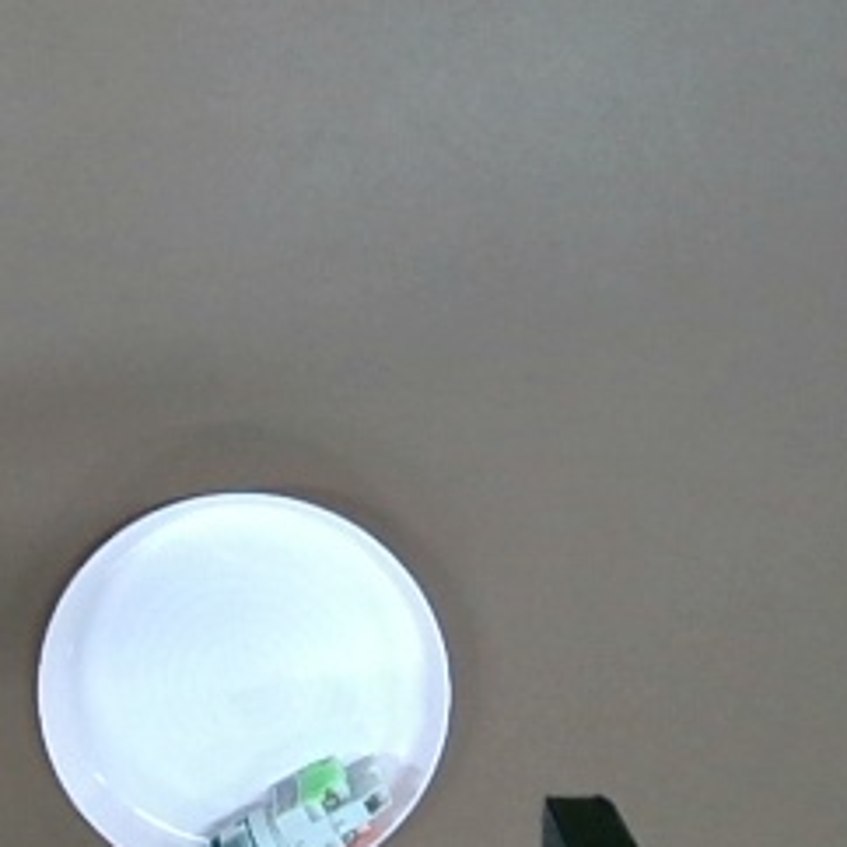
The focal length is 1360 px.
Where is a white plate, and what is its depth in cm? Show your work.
Position in the image: (243, 642)
Opposite edges: (102, 833), (384, 551)
Size in the image = √((384 - 102)² + (833 - 551)²) = 399 px
Real size ≈ 18.2 cm
Distance = focal length × real size / size in the image = 1360 × 18.2 / 399 = 62.0 cm
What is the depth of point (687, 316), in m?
0.604
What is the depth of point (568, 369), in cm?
60.7
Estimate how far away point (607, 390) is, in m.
0.608
